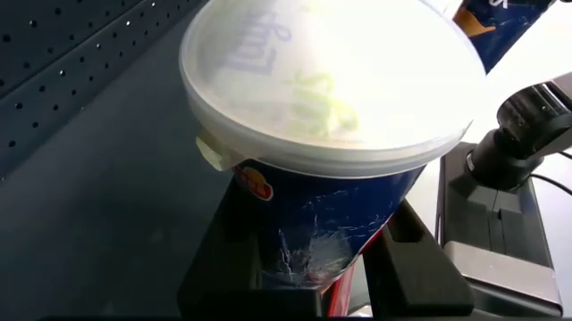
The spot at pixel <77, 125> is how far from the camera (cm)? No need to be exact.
29 centimetres

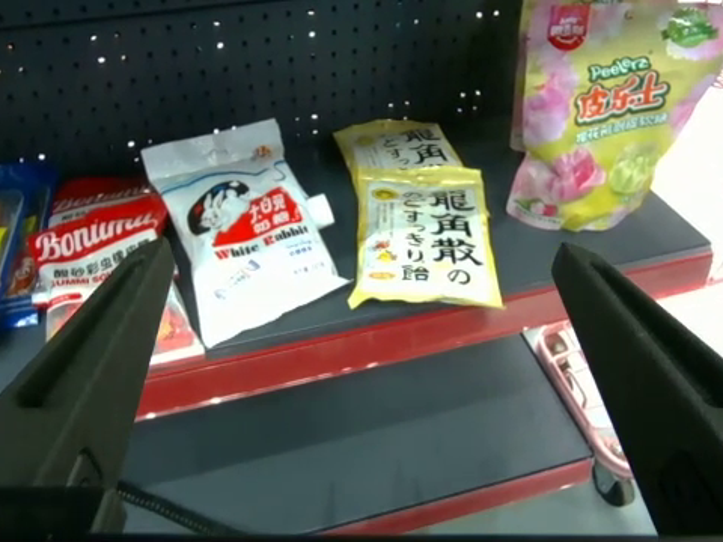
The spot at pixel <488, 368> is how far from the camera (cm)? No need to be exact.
85 centimetres

